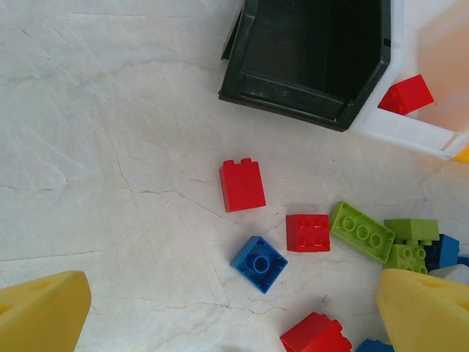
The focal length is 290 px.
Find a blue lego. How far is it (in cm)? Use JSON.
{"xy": [443, 251], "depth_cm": 26.0}
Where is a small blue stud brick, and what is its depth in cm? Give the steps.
Pixel: (258, 262)
Edge pixels: (242, 248), (276, 277)
Size in the image = sqrt((276 - 242)**2 + (277 - 248)**2) = 45 px
Real size ~ 3.4 cm
Distance from the camera = focal length * real size / size in the image = 290 * 3.4 / 45 = 21.9 cm
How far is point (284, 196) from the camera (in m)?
0.263
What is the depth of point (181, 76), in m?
0.258
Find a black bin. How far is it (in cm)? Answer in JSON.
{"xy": [308, 59], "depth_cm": 29.4}
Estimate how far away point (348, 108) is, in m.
0.244
